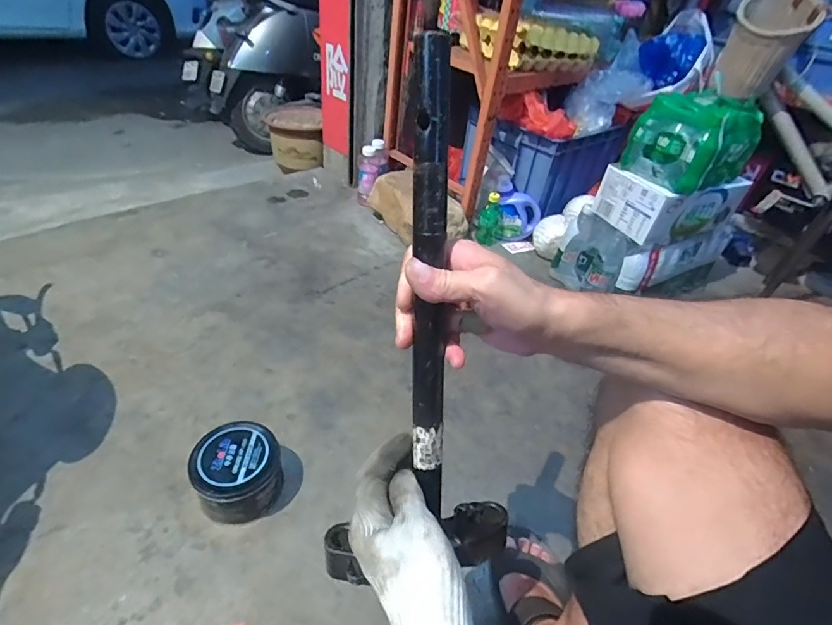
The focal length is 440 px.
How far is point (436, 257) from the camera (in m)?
0.309
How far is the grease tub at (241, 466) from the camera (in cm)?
68.7
